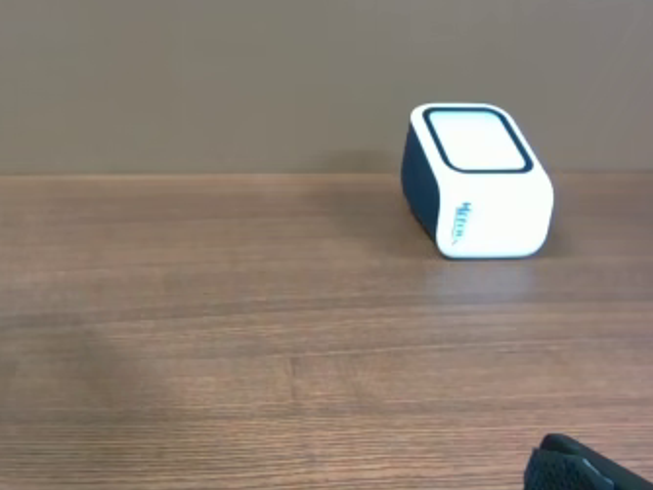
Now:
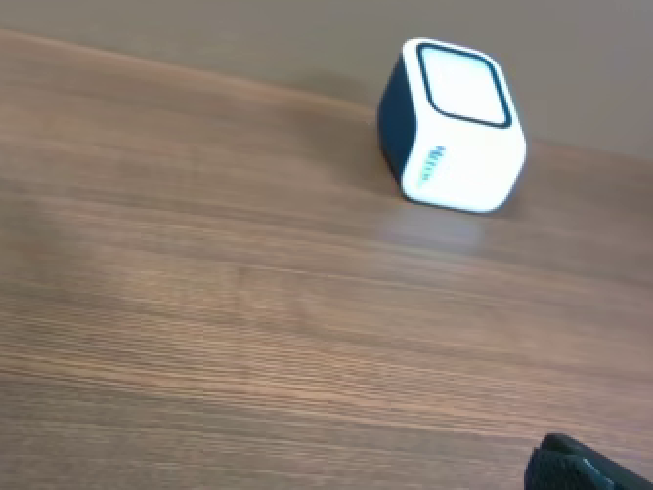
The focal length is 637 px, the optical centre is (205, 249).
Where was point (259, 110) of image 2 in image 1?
[288, 200]
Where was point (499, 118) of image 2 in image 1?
[519, 163]
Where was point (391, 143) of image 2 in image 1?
[419, 207]
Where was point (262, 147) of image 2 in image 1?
[297, 235]
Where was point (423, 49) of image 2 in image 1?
[430, 114]
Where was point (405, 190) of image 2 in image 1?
[442, 250]
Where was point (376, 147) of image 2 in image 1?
[407, 212]
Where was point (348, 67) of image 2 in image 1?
[366, 142]
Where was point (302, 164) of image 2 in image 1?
[337, 245]
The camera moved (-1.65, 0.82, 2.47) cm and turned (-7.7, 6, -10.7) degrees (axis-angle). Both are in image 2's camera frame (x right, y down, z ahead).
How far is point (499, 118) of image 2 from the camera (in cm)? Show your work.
In image 1: (519, 163)
Lens distortion: small
With the camera's turn undone = (519, 163) rotated by (7.7, -6, 10.7) degrees = (464, 133)
Shift in x = 464 − 499 = -35 px
Pixels from centre = 464 − 205 = 259 px
Depth = (focal length × move right − pixels from centre × move ahead) ÷ shift = (637 × (-1.65) − 259 × 2.47) ÷ (-35) = (-1051.05 − 639.73) ÷ (-35) = -1690.78 ÷ (-35) = 48.3 cm
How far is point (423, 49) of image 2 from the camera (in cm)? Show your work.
In image 1: (430, 114)
Lens distortion: small
With the camera's turn undone = (430, 114) rotated by (7.7, -6, 10.7) degrees = (393, 67)
Shift in x = 393 − 423 = -30 px
Pixels from centre = 393 − 205 = 188 px
Depth = (focal length × move right − pixels from centre × move ahead) ÷ shift = (637 × (-1.65) − 188 × 2.47) ÷ (-30) = (-1051.05 − 464.36) ÷ (-30) = -1515.41 ÷ (-30) = 50.5 cm
